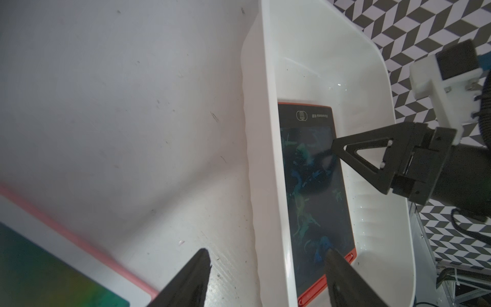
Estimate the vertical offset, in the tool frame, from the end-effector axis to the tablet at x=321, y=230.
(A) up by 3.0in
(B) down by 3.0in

(B) down by 3.0in

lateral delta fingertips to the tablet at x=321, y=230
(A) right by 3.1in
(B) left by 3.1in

(A) right by 3.1in

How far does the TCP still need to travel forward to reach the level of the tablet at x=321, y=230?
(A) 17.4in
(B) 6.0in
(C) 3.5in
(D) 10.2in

(C) 3.5in

